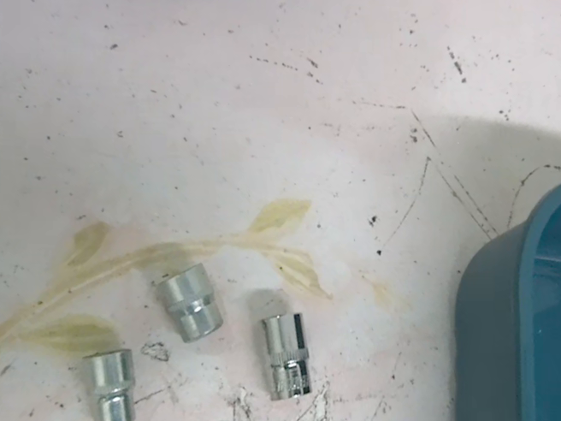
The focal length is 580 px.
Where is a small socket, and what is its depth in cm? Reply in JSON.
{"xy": [184, 292], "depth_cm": 20.6}
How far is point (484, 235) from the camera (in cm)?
28.1
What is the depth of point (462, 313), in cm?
25.4
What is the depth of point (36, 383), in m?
0.196
